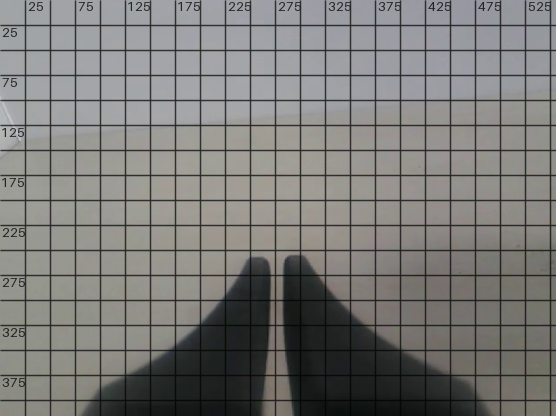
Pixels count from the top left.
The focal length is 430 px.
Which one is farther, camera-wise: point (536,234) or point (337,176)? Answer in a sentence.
Of point (536,234) and point (337,176), the more remote from the camera is point (337,176).
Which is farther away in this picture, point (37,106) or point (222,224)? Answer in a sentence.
Looking at point (37,106) and point (222,224), the one further back is point (37,106).
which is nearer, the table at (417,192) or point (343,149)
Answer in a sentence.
Depth-wise, of the table at (417,192) and point (343,149), the nearer is the table at (417,192).
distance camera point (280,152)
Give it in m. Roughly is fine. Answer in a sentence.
The z-distance from the camera to point (280,152) is 0.59 meters.
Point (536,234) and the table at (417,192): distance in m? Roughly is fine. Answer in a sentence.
A straight line from point (536,234) to the table at (417,192) would be 0.12 meters long.
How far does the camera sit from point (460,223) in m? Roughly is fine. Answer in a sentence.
Point (460,223) sits 0.42 meters from the camera.
